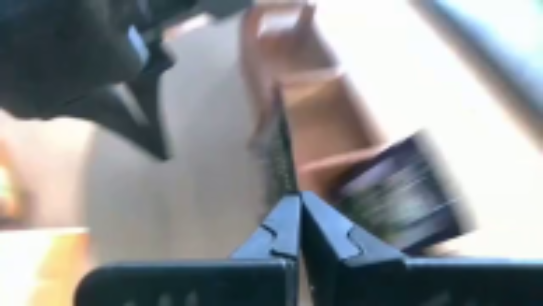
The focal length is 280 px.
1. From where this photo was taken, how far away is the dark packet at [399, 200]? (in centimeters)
Roughly 16.5 cm
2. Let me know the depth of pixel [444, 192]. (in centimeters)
Roughly 15.7 cm
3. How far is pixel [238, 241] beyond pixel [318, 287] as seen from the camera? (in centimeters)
Roughly 12.9 cm
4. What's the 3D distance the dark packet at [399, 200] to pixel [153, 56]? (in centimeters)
Roughly 16.4 cm
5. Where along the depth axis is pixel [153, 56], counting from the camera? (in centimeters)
Roughly 14.8 cm
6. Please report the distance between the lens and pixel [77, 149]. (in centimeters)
Roughly 22.5 cm
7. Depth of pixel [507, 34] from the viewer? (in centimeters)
Roughly 36.2 cm
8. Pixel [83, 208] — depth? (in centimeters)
Roughly 20.4 cm
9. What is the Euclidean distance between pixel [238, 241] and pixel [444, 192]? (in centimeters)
Roughly 14.1 cm
